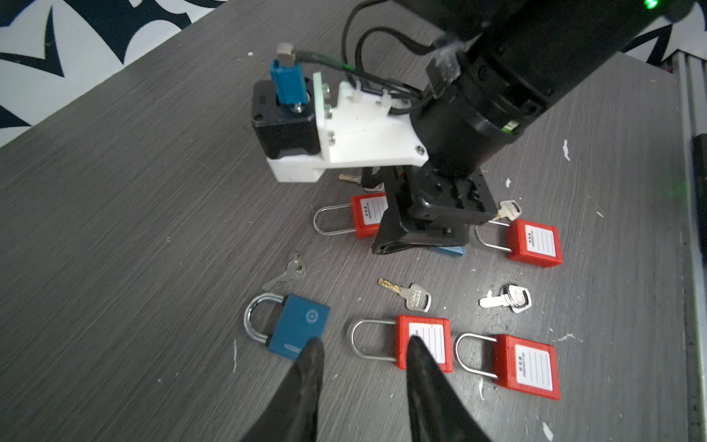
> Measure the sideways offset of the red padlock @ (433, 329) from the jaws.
right by 6.2 cm
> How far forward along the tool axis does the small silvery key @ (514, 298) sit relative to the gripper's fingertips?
12.1 cm
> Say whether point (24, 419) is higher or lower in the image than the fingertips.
lower
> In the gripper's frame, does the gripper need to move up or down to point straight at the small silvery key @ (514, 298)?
down
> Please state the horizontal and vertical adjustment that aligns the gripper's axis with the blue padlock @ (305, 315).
left by 4.7 cm, down by 8.2 cm
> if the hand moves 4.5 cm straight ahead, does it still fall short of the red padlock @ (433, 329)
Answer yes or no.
yes
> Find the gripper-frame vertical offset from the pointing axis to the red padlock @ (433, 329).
down by 9.2 cm
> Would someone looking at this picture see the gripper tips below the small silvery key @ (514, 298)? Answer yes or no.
yes
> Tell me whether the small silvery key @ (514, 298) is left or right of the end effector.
right
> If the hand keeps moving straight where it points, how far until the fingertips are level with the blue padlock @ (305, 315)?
9.1 cm
